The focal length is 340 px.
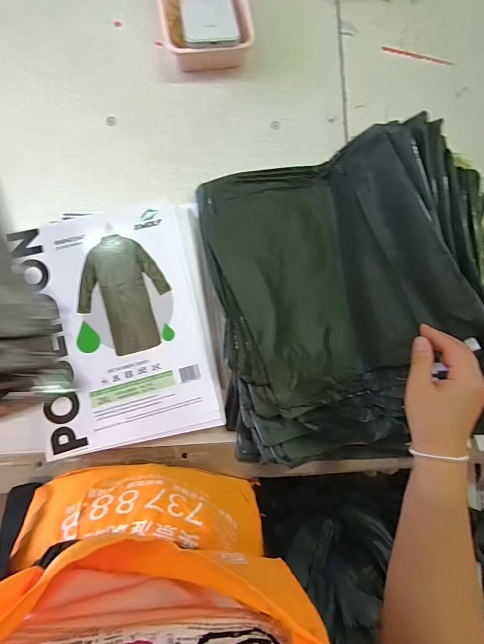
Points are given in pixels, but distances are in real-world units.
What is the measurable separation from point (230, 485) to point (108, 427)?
174 mm

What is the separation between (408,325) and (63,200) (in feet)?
1.561

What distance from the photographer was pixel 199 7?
494 mm

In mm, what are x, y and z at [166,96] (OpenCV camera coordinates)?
(-112, -333, 507)

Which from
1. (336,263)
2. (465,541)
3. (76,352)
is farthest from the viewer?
(336,263)

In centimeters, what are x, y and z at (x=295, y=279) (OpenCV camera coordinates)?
(7.1, -5.7, 46.0)

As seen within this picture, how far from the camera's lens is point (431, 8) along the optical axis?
558 mm

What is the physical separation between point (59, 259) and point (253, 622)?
1.381 feet

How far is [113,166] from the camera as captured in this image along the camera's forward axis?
0.493 m

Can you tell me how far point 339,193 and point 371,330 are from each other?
189mm

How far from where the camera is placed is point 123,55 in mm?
507

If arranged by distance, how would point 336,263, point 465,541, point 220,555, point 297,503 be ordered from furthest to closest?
point 297,503 → point 336,263 → point 465,541 → point 220,555

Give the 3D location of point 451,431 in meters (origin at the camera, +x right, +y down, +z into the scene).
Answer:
(0.199, 0.103, 0.328)

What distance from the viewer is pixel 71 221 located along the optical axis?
0.446 m

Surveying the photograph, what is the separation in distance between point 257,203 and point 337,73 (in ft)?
0.901

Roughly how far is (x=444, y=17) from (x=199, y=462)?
79.1 centimetres

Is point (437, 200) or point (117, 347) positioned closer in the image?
point (437, 200)

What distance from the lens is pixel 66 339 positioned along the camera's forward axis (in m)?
0.425

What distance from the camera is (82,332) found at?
431mm

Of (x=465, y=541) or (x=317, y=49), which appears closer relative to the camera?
(x=465, y=541)

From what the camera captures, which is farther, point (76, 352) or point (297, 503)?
point (297, 503)

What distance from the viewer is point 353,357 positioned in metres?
0.469

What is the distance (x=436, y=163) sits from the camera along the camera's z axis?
15.04 inches
